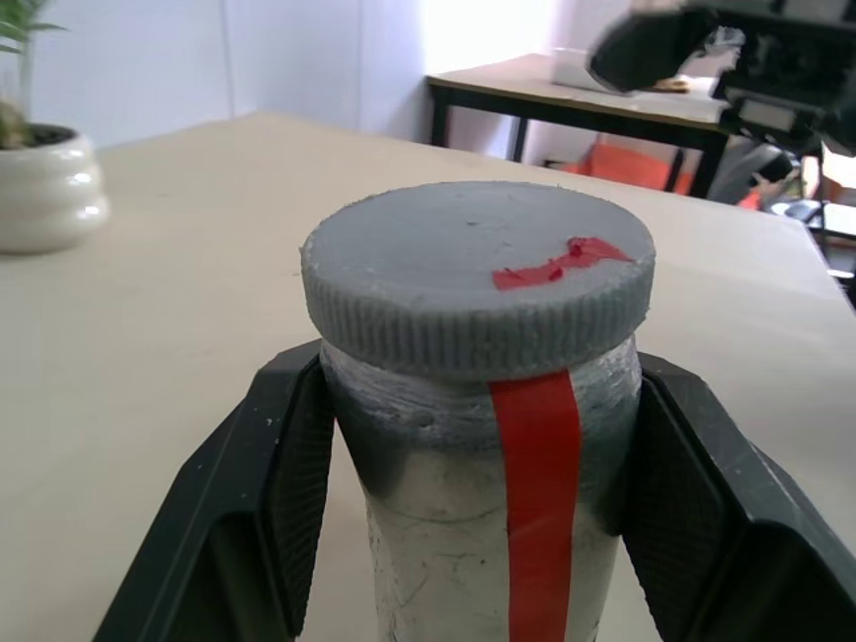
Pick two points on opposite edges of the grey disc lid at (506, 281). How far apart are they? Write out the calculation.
Physical size: about 4.5 cm
Endpoints: (304, 281), (652, 281)
Apparent size = 652 - 304 = 348 px
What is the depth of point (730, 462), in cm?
6.1
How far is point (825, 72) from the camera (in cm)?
17.7
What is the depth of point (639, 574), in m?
0.08
